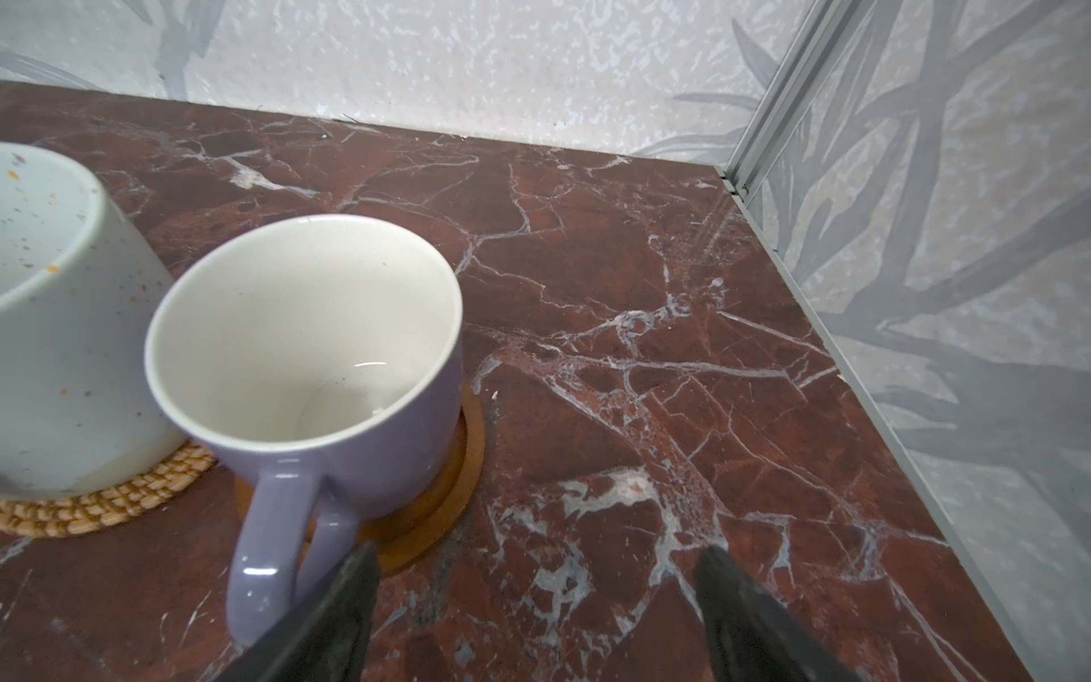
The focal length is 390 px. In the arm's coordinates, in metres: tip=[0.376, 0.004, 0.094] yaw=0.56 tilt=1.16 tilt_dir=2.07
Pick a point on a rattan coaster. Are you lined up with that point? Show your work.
Rattan coaster: pixel (89, 507)
Where the gripper would land if lowered straight down: (501, 614)
Offset right in the image ≈ -0.170 m
Offset up in the image ≈ 0.032 m
Image right, in the arm's axes = (cos(yaw), sin(yaw)) = (cos(0.56), sin(0.56)) = (0.847, 0.531)
Image up, in the arm's axes = (-sin(yaw), cos(yaw)) = (-0.531, 0.847)
Move = offset right × image right + offset up × image up = -0.170 × (0.847, 0.531) + 0.032 × (-0.531, 0.847) = (-0.161, -0.063) m
Goal = tip + move = (0.376, 0.004) + (-0.161, -0.063) = (0.215, -0.059) m
Distance to move = √((-0.161)² + (-0.063)²) = 0.173 m
Lined up (within 0.02 m)? 0.173 ≥ 0.02, so no
